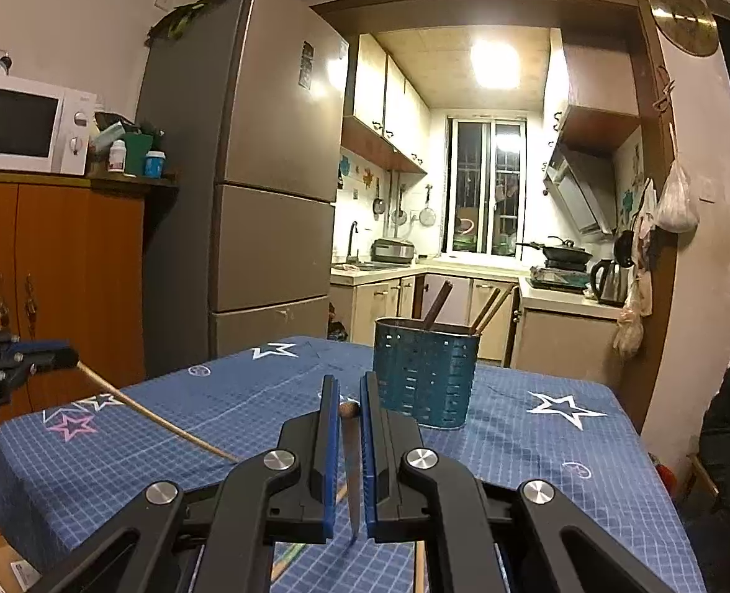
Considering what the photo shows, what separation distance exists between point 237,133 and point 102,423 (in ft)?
2.642

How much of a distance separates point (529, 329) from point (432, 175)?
7.673 ft

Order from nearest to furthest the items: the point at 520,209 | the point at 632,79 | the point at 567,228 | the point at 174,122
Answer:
1. the point at 174,122
2. the point at 632,79
3. the point at 567,228
4. the point at 520,209

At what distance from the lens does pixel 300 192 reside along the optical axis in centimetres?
120.6

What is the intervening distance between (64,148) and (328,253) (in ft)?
3.211

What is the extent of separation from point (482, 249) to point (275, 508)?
367.1 centimetres

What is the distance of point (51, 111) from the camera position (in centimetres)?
64.0

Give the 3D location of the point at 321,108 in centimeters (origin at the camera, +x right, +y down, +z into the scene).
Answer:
(-14.9, -65.8, 122.5)

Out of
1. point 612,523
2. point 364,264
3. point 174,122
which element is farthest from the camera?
point 364,264

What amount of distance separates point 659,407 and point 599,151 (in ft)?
4.949

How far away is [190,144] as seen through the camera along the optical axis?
0.992 m

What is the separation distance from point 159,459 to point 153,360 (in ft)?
3.084

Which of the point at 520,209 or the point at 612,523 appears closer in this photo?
the point at 612,523

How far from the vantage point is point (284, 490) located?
0.243 ft

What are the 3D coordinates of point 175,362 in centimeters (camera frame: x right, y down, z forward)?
(-58.8, 21.0, 108.3)

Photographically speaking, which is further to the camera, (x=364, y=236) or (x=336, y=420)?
(x=364, y=236)

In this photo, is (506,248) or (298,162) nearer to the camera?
(298,162)

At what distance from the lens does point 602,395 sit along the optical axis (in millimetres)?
633

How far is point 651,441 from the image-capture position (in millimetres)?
1102

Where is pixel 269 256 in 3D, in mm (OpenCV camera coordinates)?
(-286, -120, 1115)

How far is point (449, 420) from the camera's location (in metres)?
0.512

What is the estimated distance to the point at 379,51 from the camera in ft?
7.049

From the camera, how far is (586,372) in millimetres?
1458
